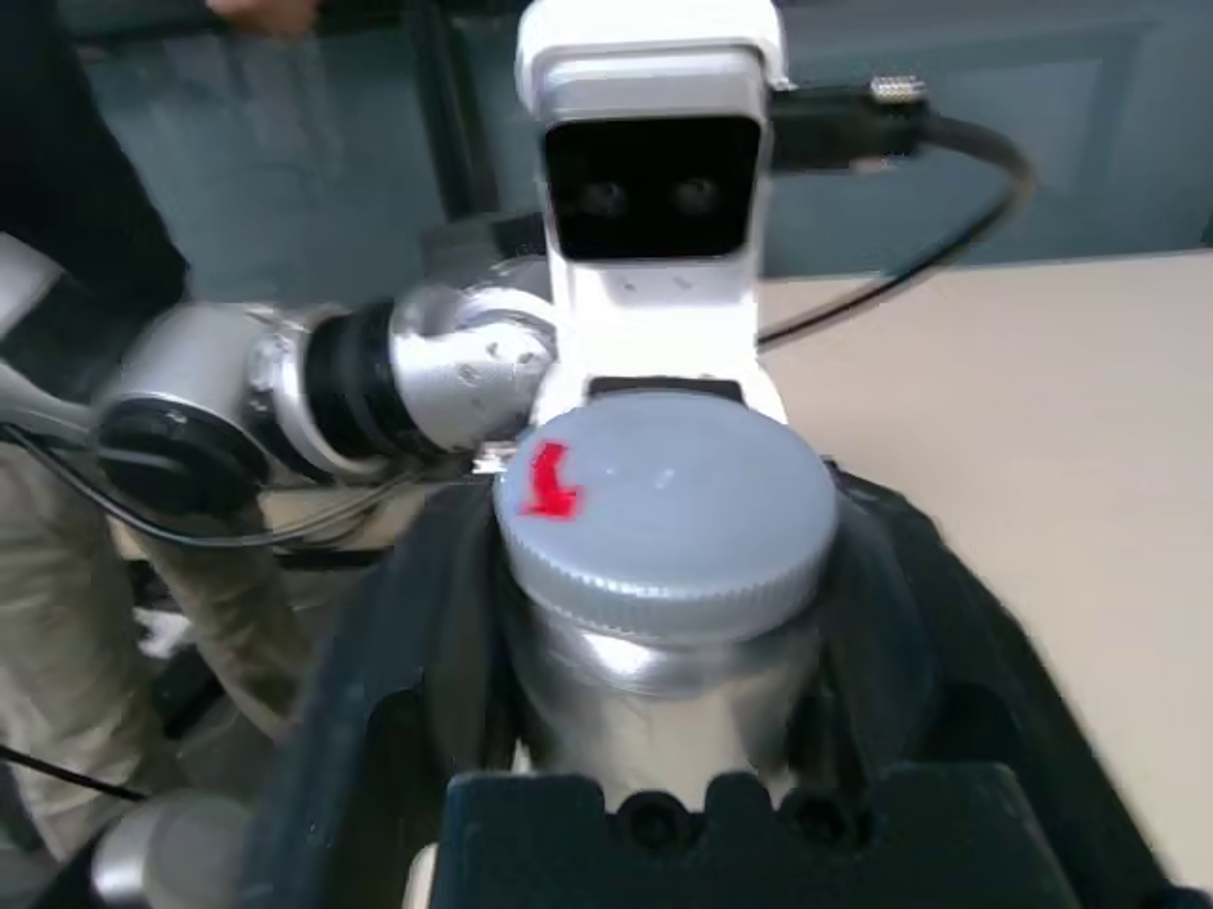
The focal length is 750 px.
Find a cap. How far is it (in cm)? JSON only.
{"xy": [664, 500], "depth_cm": 10.7}
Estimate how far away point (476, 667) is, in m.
0.093
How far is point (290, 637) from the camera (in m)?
1.055
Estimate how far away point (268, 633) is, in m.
1.011
